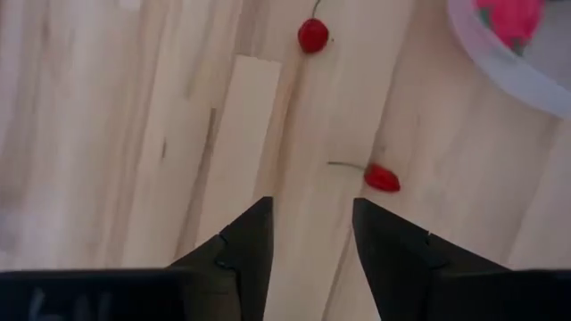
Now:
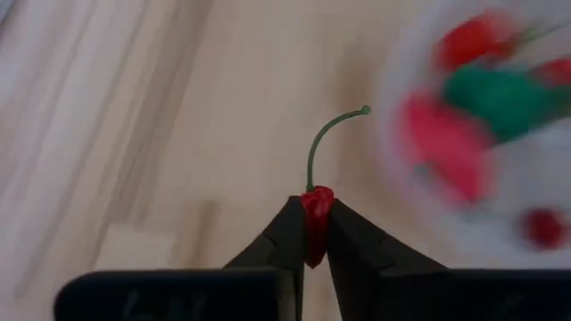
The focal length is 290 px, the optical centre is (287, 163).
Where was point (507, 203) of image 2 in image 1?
[543, 66]
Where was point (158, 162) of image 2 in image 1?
[275, 17]
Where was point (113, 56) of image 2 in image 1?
out of view
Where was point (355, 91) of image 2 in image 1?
out of view
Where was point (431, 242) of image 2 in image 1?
[470, 90]
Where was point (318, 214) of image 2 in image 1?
on the gripper
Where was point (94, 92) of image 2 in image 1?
out of view
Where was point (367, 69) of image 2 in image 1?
out of view
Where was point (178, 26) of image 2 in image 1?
out of view
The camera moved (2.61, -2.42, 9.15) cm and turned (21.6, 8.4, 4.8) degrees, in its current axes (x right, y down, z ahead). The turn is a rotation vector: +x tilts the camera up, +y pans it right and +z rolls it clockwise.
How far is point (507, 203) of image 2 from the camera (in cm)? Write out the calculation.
In image 1: (543, 66)
Lens distortion: small
Without the rotation = (543, 66) rotated by (-21.6, -8.4, -4.8) degrees = (461, 167)
Shift in x = 461 − 507 = -46 px
Pixels from centre = 461 − 287 = 174 px
Depth = (focal length × move right − pixels from centre × move ahead) / shift = (290 × 2.61 − 174 × 9.15) / (-46) = (756.9 − 1592.1) / (-46) = -835.2 / (-46) = 18.2 cm
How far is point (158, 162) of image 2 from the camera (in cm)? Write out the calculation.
In image 1: (275, 17)
Lens distortion: small
Without the rotation = (275, 17) rotated by (-21.6, -8.4, -4.8) degrees = (228, 139)
Shift in x = 228 − 158 = 70 px
Pixels from centre = 228 − 287 = -59 px
Depth = (focal length × move right − pixels from centre × move ahead) / shift = (290 × 2.61 − (-59) × 9.15) / 70 = (756.9 − (-539.85)) / 70 = 1296.75 / 70 = 18.5 cm
